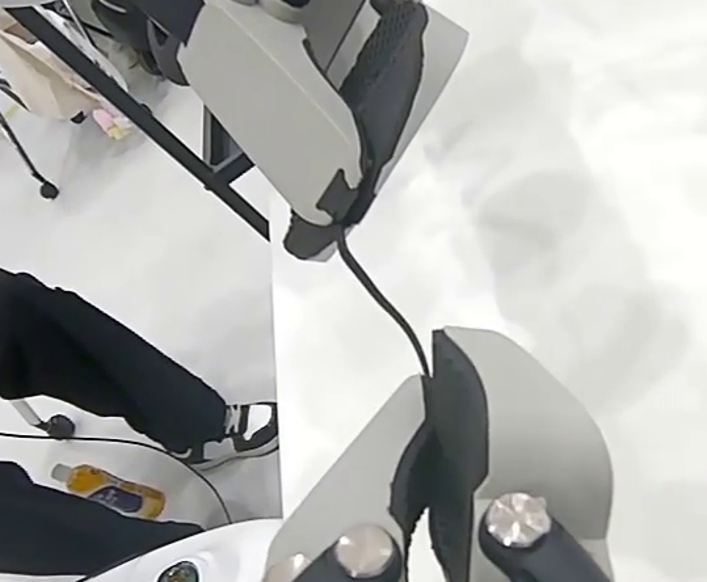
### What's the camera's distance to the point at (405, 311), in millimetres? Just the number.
294

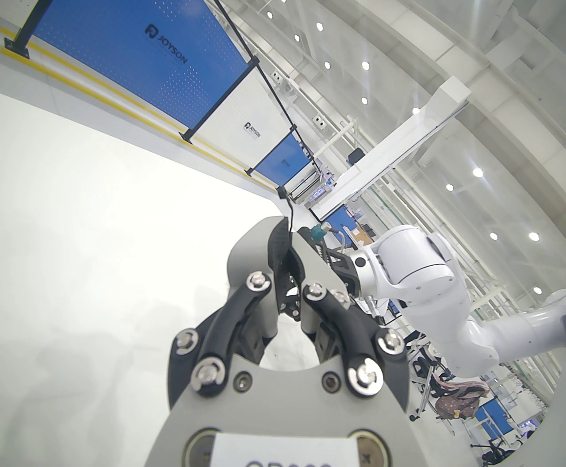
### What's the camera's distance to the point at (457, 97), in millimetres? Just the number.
3419

